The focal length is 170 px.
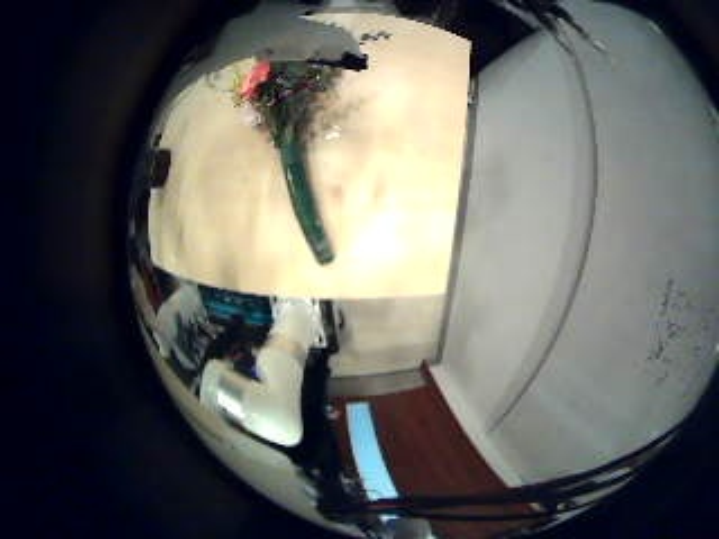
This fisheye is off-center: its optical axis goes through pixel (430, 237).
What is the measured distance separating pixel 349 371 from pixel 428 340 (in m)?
0.732

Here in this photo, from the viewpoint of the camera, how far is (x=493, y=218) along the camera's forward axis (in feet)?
2.781

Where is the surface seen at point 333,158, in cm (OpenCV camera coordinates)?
(-18.8, -15.3, 27.9)

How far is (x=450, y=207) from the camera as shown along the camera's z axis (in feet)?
1.278

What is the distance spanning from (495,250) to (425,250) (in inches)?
22.10

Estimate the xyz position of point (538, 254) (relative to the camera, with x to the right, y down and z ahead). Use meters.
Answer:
(0.428, 0.070, 0.600)

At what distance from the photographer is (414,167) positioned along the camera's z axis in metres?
0.341

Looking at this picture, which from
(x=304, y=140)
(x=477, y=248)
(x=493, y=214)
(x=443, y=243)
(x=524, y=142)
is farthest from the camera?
(x=477, y=248)

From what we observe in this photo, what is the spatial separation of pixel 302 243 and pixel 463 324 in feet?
3.488

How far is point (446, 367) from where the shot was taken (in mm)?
1208

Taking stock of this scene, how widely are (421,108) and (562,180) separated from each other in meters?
0.537

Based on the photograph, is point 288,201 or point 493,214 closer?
point 288,201

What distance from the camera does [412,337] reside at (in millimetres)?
1215

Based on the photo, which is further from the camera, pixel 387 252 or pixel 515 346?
pixel 515 346

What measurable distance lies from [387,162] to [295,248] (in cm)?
25.6

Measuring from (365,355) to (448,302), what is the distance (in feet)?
2.607

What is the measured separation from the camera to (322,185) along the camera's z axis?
282mm

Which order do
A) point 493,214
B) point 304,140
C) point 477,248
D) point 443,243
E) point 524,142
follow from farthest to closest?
1. point 477,248
2. point 493,214
3. point 524,142
4. point 443,243
5. point 304,140

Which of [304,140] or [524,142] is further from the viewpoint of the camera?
[524,142]

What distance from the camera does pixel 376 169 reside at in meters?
0.314

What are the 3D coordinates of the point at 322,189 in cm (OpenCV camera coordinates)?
(-20.9, -9.2, 28.3)

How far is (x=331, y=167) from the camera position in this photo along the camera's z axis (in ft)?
0.922

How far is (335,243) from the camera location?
312mm
